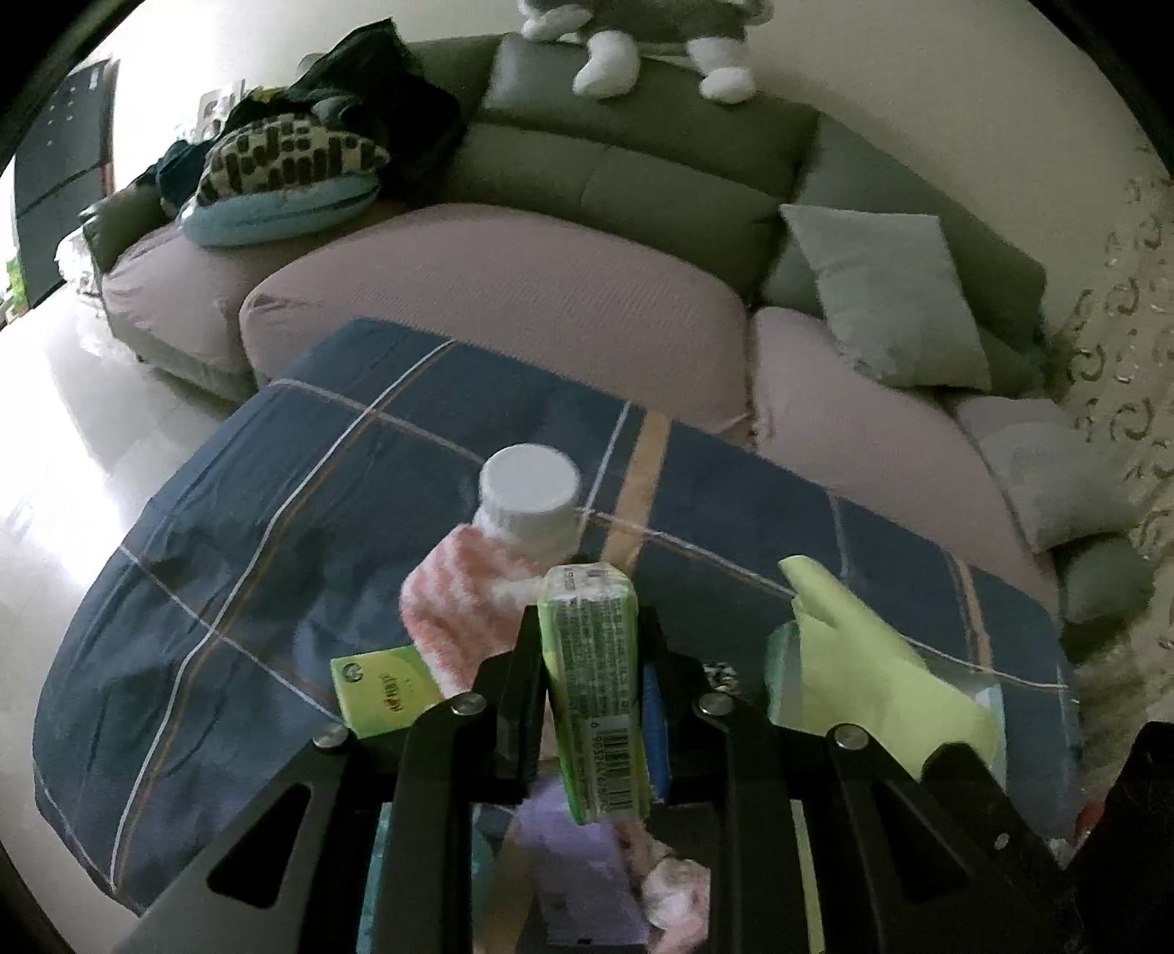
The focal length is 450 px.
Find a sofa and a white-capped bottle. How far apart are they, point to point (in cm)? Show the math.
Sofa: pixel (624, 184), depth ≈ 75.0 cm
White-capped bottle: pixel (529, 500), depth ≈ 21.6 cm
Offset across the image ≈ 66.3 cm
Depth offset = 75.0 − 21.6 = 53.4 cm
Total distance = √(offset across the image² + depth offset²) = √(66.3² + 53.4²) = 85.1 cm
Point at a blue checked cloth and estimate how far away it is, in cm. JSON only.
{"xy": [221, 529], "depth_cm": 24.0}
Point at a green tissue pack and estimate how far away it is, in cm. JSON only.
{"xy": [599, 683], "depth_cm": 9.7}
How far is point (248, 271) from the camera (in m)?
0.54
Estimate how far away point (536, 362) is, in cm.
45.8
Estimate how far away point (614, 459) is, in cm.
37.7
